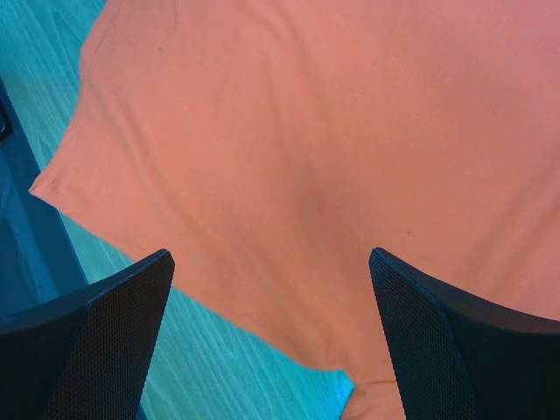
The estimated depth of the cloth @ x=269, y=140 from the camera is 0.31 m.
